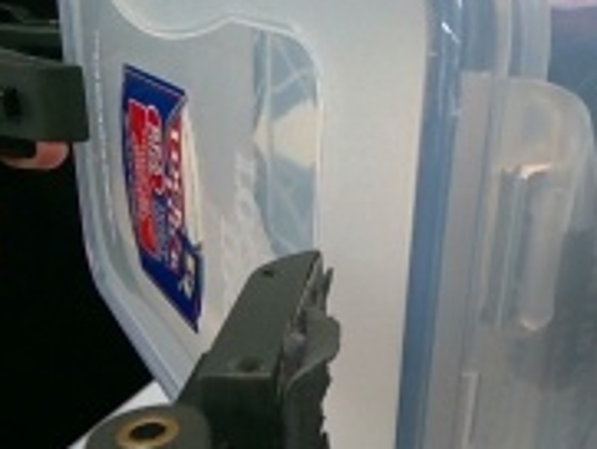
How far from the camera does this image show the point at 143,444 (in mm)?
65

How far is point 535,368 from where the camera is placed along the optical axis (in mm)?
91

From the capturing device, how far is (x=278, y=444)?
69mm

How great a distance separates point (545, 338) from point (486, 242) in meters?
0.02

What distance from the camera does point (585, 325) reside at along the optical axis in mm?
92

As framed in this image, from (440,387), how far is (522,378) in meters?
0.01

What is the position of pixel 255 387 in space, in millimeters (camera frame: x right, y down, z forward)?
(-4, 15, 68)

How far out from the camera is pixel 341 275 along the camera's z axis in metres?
0.10

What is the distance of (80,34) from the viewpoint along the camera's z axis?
24.1 centimetres

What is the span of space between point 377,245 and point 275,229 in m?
0.05

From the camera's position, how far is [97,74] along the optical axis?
0.24m

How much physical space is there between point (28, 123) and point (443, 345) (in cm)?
17.8

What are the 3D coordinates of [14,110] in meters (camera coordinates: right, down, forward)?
(-0.082, -0.033, 0.229)

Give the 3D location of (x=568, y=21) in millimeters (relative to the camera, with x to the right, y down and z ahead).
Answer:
(35, -26, 90)

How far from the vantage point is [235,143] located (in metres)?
0.15

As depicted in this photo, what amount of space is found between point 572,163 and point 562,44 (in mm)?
17

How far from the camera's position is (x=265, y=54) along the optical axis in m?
0.13
